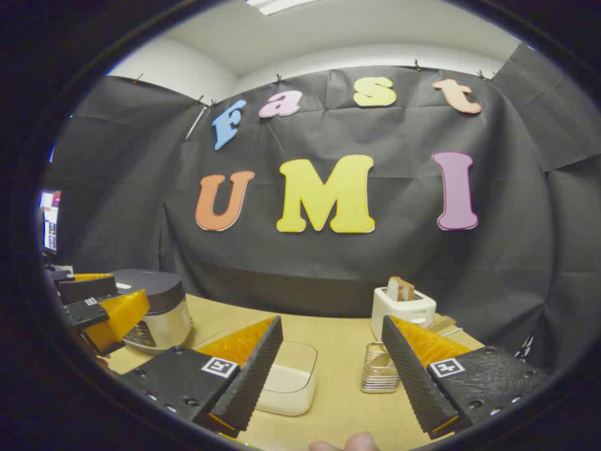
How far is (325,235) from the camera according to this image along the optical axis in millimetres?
692

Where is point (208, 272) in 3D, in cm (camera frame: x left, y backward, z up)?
(42.0, -80.9, -22.7)

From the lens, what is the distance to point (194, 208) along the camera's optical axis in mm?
861

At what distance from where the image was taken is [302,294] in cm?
69.2

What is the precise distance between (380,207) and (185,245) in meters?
0.871

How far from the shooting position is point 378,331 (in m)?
0.465

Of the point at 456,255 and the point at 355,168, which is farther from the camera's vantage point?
the point at 355,168

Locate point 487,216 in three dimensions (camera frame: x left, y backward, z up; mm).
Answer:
(-655, -483, 45)

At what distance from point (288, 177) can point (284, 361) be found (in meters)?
0.703

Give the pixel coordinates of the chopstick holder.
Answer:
(379, 369)

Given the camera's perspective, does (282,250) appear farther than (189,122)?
No

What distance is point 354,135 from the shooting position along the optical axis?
0.742m

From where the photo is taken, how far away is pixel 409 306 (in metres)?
0.388

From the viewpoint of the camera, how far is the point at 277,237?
0.745 meters

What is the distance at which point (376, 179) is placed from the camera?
0.660 meters

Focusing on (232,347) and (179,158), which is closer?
(232,347)

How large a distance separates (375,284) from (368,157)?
1.724ft

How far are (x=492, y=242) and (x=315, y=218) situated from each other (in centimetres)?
67.2
